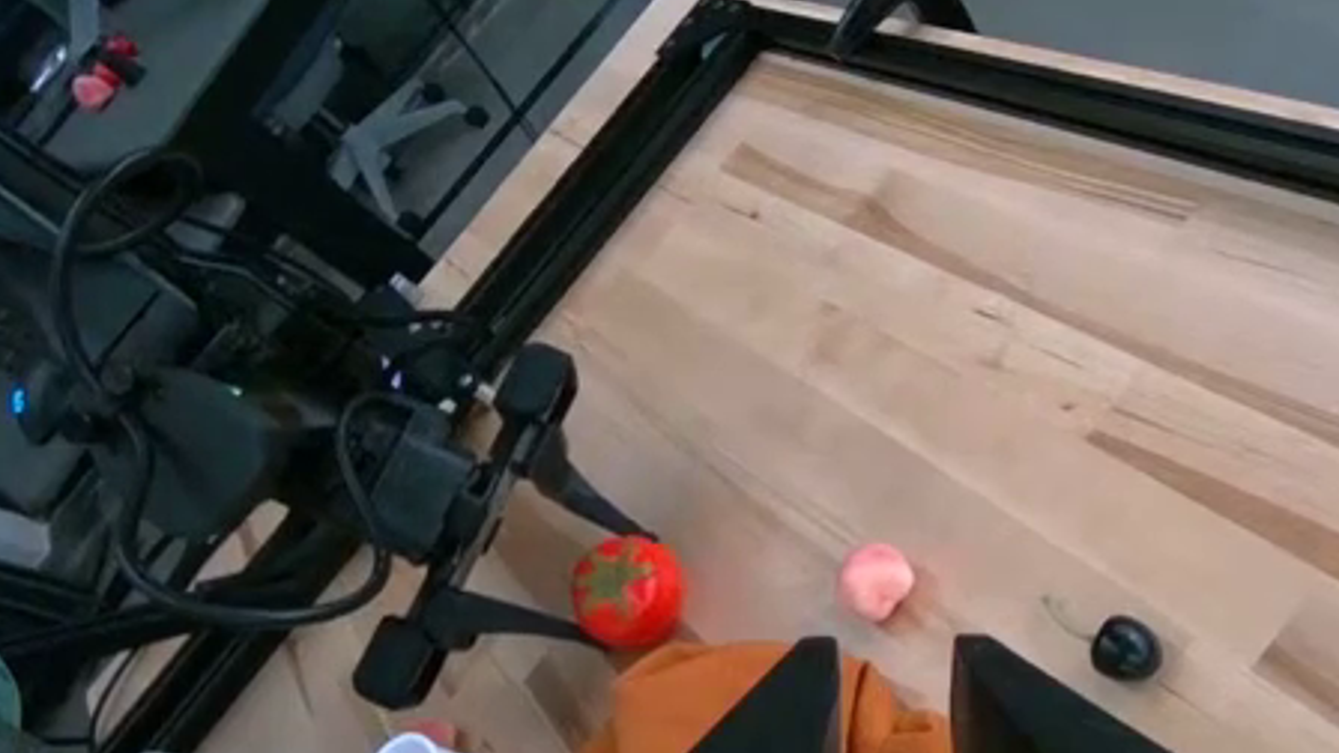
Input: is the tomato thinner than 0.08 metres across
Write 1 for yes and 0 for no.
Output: 1
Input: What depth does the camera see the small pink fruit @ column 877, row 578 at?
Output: 0.417 metres.
